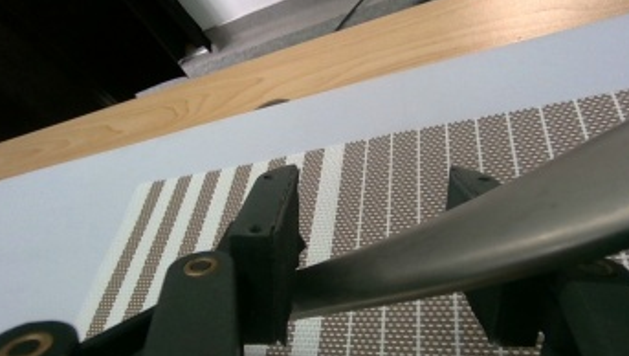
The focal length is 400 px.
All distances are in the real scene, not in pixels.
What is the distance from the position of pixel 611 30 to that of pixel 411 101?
95 mm

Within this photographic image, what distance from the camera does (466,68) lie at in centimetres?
19.8

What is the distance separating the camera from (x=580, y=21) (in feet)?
0.676

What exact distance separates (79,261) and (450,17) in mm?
285

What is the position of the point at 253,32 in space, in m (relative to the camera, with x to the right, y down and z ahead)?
(-0.274, -0.670, 1.842)

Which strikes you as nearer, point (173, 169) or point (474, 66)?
point (474, 66)

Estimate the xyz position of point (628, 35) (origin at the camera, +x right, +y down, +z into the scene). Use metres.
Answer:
(0.138, -0.063, 0.166)

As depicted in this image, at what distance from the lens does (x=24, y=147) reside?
0.489 m

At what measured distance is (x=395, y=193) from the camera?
6.87 inches

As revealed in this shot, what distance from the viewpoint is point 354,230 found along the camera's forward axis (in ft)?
0.568

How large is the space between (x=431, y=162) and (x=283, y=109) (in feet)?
0.361

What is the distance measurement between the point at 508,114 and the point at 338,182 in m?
0.083

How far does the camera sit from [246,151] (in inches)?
9.54

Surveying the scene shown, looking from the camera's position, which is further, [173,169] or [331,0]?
[331,0]

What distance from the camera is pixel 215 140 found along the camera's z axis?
266mm

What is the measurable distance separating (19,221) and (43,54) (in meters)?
1.309

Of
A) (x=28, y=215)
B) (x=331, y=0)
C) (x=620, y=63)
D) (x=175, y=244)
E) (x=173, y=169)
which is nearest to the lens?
(x=620, y=63)

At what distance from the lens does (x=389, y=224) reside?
0.546 feet

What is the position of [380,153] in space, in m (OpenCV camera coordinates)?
(0.032, -0.012, 0.192)

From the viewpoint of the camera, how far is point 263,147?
0.775ft

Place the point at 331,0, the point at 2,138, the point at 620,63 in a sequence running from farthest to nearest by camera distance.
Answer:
the point at 331,0 → the point at 2,138 → the point at 620,63

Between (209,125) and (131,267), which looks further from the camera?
(209,125)

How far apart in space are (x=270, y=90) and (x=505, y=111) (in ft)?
0.596
